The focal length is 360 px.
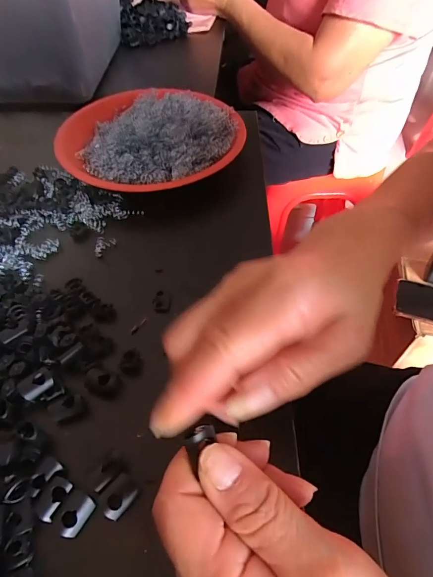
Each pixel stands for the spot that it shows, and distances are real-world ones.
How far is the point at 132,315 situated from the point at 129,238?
0.086 meters

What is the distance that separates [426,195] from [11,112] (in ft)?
1.728

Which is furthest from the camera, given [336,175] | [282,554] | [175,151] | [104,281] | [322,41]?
[336,175]

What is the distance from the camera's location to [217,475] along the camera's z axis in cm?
14.1

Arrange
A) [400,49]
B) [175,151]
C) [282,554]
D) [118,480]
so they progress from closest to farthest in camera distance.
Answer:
[282,554], [118,480], [175,151], [400,49]

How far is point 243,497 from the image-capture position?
0.444 ft

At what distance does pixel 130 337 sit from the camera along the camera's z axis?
0.266 meters

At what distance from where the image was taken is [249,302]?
0.154m

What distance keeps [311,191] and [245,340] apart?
80.1 cm

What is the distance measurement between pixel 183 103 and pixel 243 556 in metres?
0.372

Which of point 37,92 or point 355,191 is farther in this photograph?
point 355,191

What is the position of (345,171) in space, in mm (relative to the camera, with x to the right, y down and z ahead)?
(290, -265, 820)

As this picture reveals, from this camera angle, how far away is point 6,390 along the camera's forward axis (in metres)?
0.225

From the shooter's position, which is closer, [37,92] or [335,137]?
[37,92]

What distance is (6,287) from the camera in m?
0.281

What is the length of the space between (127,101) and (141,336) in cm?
31.7

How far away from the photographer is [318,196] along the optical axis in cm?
91.0

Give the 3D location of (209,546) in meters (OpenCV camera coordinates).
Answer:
(-0.002, 0.089, 0.125)

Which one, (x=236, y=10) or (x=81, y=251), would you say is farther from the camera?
(x=236, y=10)

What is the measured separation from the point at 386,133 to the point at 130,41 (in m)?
0.548

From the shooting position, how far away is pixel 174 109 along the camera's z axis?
35.7cm

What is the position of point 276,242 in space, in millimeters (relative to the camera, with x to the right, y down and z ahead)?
(169, -129, 1023)

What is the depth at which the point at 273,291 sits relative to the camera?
0.498 feet
